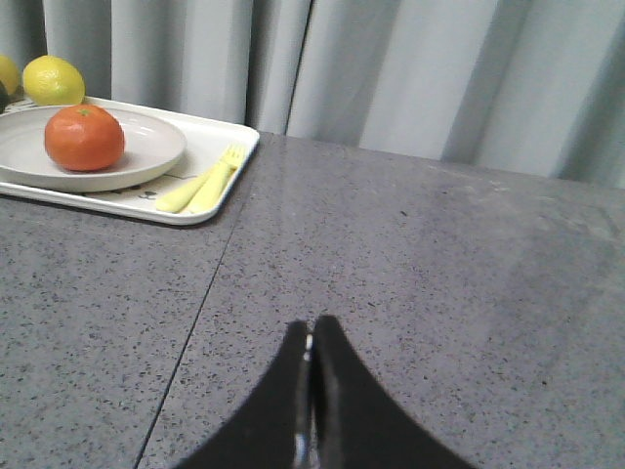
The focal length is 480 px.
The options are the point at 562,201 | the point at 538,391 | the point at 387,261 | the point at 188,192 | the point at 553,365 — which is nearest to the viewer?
the point at 538,391

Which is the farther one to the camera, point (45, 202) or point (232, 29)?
point (232, 29)

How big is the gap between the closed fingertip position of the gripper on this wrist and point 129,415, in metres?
0.18

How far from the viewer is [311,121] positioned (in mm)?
682

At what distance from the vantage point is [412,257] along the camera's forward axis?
44.0 centimetres

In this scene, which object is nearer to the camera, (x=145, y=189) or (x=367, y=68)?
(x=145, y=189)

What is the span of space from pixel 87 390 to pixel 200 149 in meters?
0.36

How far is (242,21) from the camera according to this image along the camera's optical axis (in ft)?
2.02

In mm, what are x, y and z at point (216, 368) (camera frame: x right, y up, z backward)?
(-56, -88, -291)

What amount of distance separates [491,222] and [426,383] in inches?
10.83

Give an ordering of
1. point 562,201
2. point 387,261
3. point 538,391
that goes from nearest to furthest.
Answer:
point 538,391
point 387,261
point 562,201

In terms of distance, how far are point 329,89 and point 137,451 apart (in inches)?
20.88

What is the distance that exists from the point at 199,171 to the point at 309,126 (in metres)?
0.22

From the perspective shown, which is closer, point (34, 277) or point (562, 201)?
point (34, 277)

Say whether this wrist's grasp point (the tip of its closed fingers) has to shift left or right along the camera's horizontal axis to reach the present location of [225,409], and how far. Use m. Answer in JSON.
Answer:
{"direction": "left", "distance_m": 0.050}

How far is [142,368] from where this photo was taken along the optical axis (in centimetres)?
28.2

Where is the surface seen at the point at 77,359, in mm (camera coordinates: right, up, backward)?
(-134, -79, -281)

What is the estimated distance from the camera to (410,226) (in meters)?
0.49

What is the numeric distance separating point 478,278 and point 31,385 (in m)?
0.34

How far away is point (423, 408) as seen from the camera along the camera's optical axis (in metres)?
0.29

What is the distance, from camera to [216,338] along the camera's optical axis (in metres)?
0.31

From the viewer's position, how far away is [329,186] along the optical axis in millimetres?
548

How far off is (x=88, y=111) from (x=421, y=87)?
0.42 metres

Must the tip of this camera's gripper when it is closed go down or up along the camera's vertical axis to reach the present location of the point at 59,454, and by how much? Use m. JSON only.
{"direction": "down", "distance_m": 0.078}

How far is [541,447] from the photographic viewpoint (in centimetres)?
27.9

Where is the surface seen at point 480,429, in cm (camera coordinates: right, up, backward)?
(10.0, -12.0, -28.2)

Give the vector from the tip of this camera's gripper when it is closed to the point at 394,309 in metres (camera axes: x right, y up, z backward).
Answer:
(0.062, -0.034, -0.252)
